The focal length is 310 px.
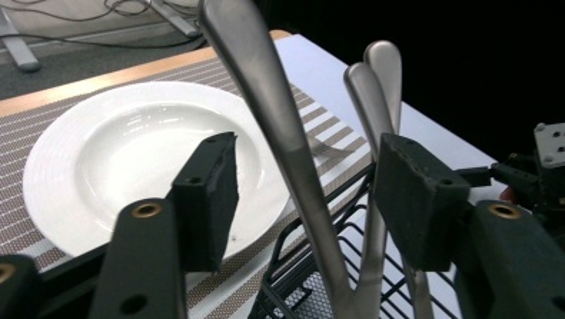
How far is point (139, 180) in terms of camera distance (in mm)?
277

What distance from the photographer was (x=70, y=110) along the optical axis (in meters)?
0.278

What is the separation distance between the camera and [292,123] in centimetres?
9.6

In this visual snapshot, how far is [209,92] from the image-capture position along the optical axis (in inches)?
13.23

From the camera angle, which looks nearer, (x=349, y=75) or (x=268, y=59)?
(x=268, y=59)

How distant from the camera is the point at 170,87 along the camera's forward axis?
0.329 metres

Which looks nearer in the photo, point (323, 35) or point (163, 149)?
point (163, 149)

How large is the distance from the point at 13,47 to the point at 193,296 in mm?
1629

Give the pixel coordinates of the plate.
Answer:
[128, 155]

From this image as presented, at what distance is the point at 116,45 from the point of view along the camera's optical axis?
1539 millimetres

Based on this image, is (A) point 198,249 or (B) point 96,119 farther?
(B) point 96,119

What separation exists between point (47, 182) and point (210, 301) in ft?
0.488

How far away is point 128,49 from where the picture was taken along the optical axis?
1.538 m

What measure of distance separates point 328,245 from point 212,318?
15.0 centimetres

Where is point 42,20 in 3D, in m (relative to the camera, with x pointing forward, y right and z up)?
(1.552, -1.191, 0.688)

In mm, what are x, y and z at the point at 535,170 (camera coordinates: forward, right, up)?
(309, 258, -12)

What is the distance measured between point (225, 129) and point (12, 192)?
185mm

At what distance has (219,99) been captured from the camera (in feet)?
1.095
